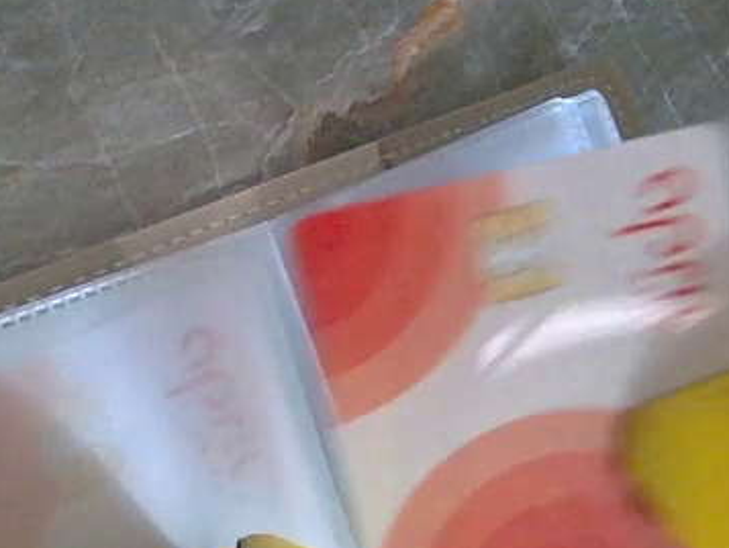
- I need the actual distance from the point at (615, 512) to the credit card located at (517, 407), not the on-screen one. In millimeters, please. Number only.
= 20
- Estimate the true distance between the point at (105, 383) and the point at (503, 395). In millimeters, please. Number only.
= 51
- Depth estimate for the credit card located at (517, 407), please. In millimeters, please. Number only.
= 108
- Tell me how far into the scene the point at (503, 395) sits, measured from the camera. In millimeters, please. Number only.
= 107
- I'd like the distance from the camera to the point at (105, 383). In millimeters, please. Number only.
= 89
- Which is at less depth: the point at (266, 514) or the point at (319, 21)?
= point at (266, 514)
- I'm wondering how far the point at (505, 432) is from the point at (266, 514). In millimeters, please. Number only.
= 33
